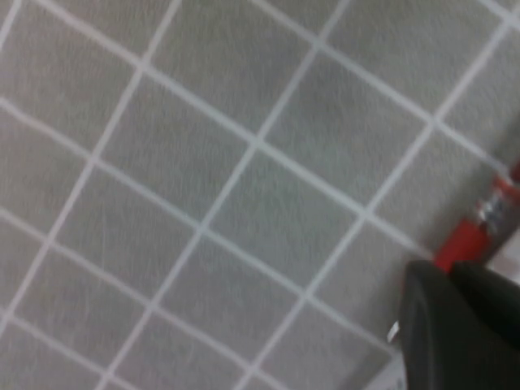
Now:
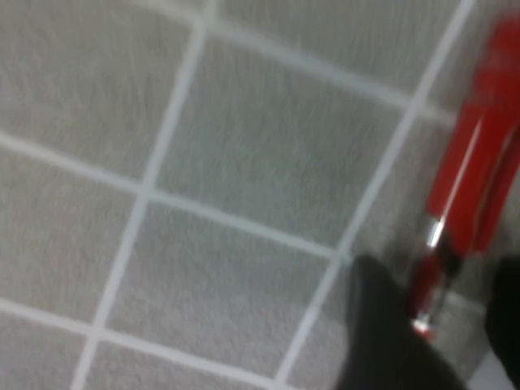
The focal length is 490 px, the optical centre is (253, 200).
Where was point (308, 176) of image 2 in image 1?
[428, 58]
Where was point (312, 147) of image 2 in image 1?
[436, 38]
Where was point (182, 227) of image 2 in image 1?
[334, 77]
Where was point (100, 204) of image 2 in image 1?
[286, 50]
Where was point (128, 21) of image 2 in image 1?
out of view
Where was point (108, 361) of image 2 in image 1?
[257, 165]
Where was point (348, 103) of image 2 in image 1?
[468, 12]
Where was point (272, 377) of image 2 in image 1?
[364, 205]
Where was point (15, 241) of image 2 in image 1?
[225, 64]
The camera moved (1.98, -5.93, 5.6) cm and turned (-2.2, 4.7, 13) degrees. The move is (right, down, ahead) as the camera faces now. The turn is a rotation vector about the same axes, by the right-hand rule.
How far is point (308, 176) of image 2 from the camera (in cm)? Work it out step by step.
Match in image 1: (428, 58)
Lens distortion: small
With the camera's turn undone = (428, 58) rotated by (2.2, -4.7, -13) degrees = (348, 10)
Disparity in y = 10 - 176 = -166 px
Pixels from centre = 10 - 200 = -190 px
Depth = (focal length · move down - pixels from centre · move ahead) / disparity = (490 · (-5.93) - (-190) · 5.6) / (-166) = (-2905.7 - (-1064)) / (-166) = -1841.7 / (-166) = 11.1 cm
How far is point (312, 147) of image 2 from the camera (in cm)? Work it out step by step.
Match in image 1: (436, 38)
Lens distortion: small
With the camera's turn undone = (436, 38) rotated by (2.2, -4.7, -13) degrees = (352, -11)
Disparity in y = -11 - 147 = -158 px
Pixels from centre = -11 - 200 = -211 px
Depth = (focal length · move down - pixels from centre · move ahead) / disparity = (490 · (-5.93) - (-211) · 5.6) / (-158) = (-2905.7 - (-1181.6)) / (-158) = -1724.1 / (-158) = 10.9 cm
